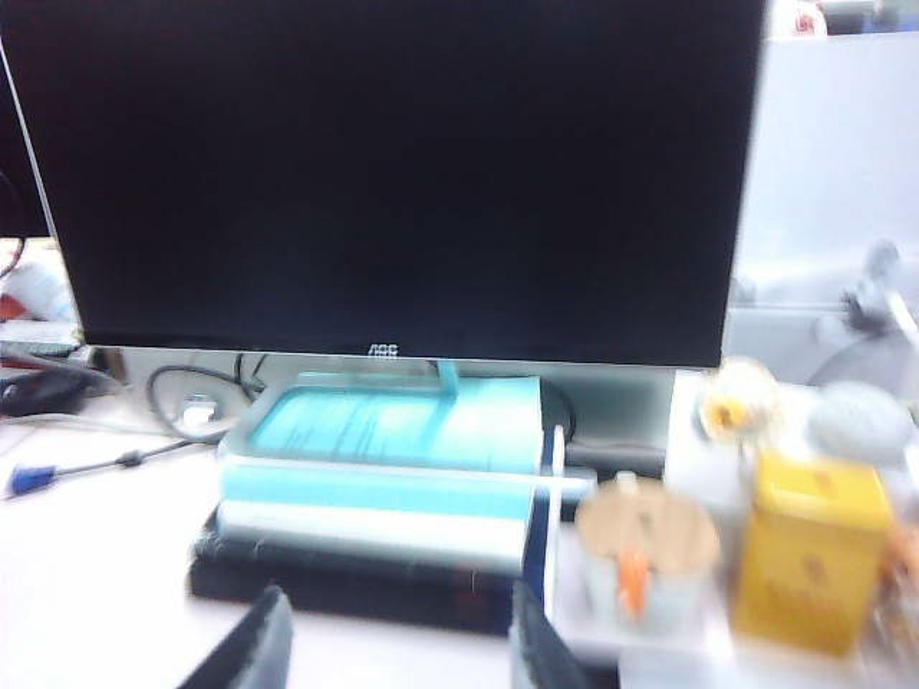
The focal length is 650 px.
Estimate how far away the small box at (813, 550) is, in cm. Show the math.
Physical size ≈ 13.8 cm
Opposite edges: (796, 644), (831, 461)
Size in the image = sqrt((831 - 796)^2 + (644 - 461)^2) = 186 px
Depth = focal length * physical size / size in the image = 650 * 13.8 / 186 = 48.2 cm
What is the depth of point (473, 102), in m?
0.45
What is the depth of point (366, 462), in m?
0.54
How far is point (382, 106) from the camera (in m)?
0.45
